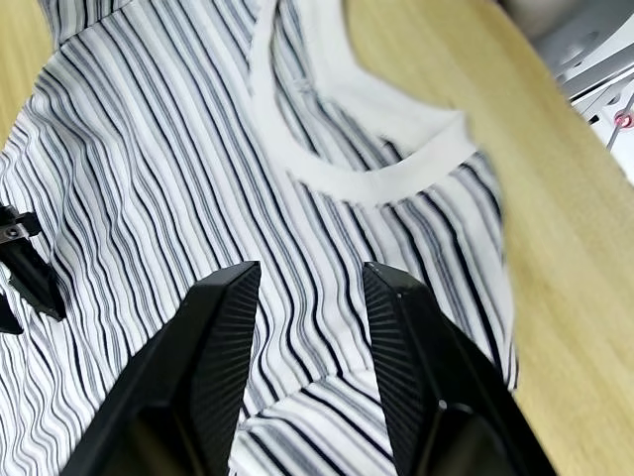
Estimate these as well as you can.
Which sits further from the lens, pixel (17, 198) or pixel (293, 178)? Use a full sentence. When pixel (293, 178) and pixel (17, 198) are compared by camera distance, the farther is pixel (17, 198).
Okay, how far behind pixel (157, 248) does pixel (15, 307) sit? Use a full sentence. The distance from the camera to pixel (15, 307) exceeds that to pixel (157, 248) by 43 mm.
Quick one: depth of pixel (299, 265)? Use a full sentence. In this image, the depth of pixel (299, 265) is roughly 164 mm.
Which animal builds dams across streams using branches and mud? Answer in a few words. The beaver
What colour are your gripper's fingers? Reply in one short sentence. My gripper's fingers are black.
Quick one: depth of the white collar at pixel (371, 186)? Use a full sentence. The z-distance from the camera to the white collar at pixel (371, 186) is 151 mm.
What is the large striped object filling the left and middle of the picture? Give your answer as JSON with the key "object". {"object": "shirt"}
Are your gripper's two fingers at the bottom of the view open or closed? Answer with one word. Open
